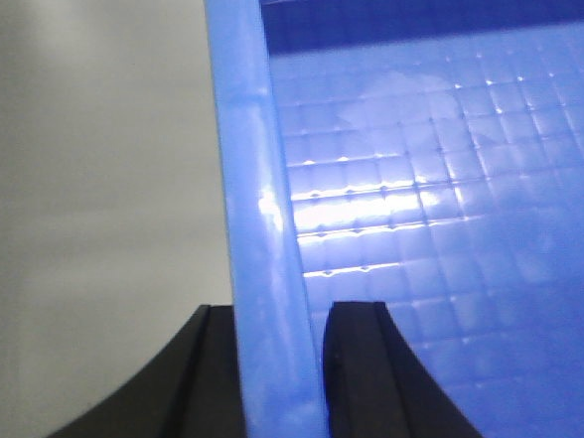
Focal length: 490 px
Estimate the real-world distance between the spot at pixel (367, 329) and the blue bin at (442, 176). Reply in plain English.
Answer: It comes to 20.3 cm.
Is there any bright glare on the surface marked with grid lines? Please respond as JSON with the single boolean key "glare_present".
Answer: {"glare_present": true}
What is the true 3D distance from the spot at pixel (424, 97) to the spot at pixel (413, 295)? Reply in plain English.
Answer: About 12.1 cm.
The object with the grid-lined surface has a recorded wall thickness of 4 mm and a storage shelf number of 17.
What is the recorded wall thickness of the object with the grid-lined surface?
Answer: The recorded wall thickness is 4 mm.
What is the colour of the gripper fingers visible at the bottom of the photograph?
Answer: The gripper fingers are black.
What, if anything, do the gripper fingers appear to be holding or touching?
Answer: The gripper fingers appear to be positioned around a smooth blue strip that resembles a rim or edge.
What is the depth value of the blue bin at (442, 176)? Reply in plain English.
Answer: The camera is 28.2 cm from the blue bin at (442, 176).
